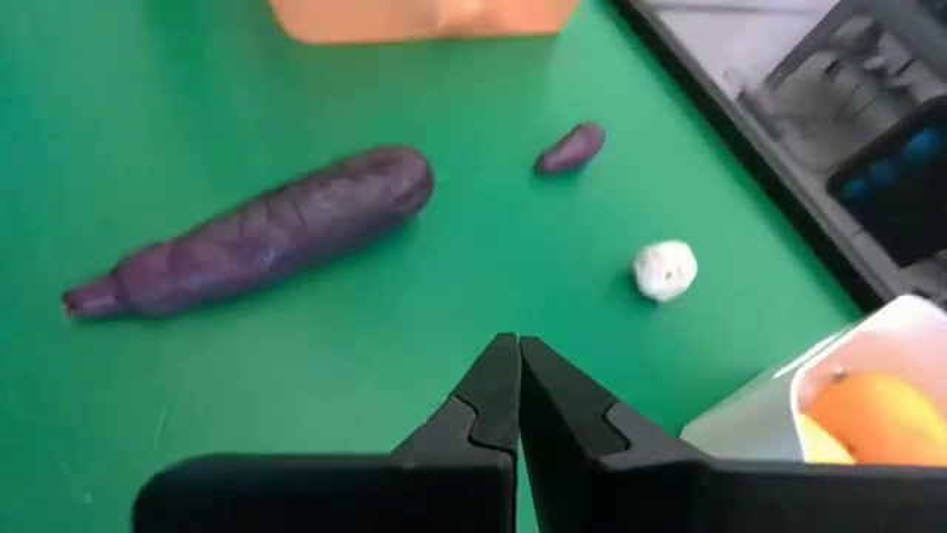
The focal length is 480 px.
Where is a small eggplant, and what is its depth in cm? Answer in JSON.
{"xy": [580, 145], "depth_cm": 31.5}
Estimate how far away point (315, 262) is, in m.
0.225
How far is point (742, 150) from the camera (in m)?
0.398
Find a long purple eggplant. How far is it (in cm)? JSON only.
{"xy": [333, 209], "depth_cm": 21.2}
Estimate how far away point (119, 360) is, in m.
0.188
